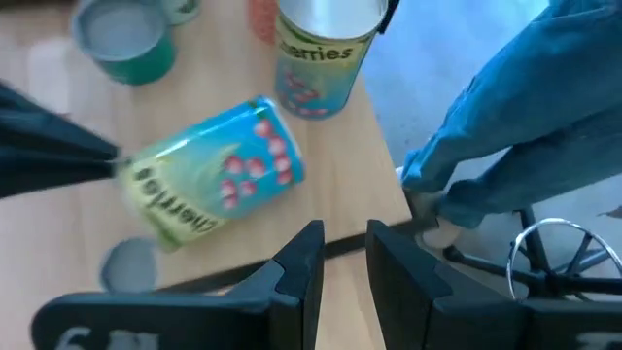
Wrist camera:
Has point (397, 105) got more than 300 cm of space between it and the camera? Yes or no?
No
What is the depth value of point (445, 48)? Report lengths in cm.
147.6
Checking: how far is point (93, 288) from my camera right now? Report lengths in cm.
34.2
